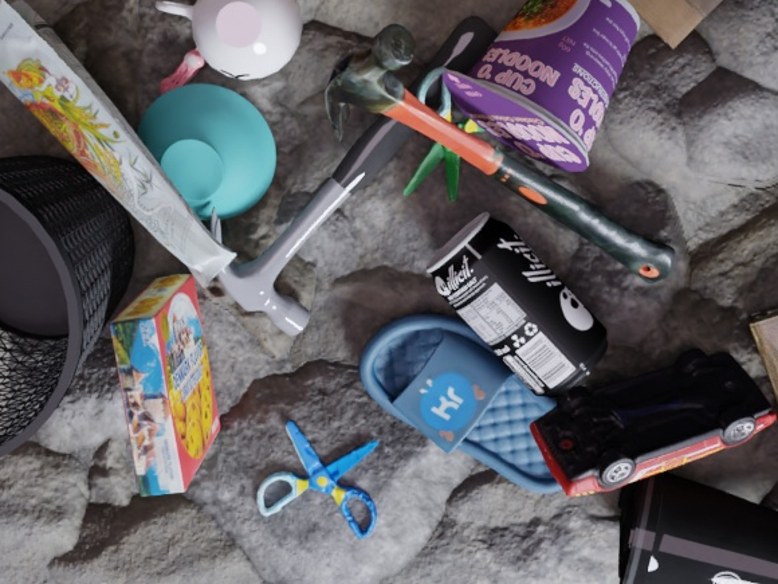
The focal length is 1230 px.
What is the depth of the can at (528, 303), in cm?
100.7
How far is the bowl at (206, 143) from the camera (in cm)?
102.3
